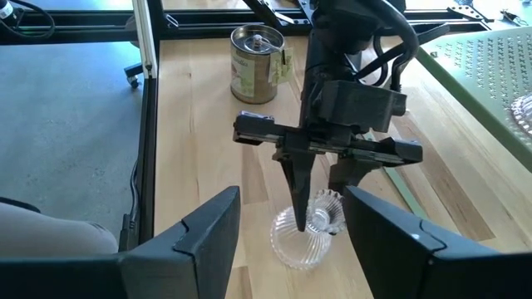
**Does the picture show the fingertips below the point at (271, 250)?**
No.

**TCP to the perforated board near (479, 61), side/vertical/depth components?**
Move the gripper 0.214 meters to the right, 0.043 meters up and 0.209 meters forward.

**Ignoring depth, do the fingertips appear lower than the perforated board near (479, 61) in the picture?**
Yes.

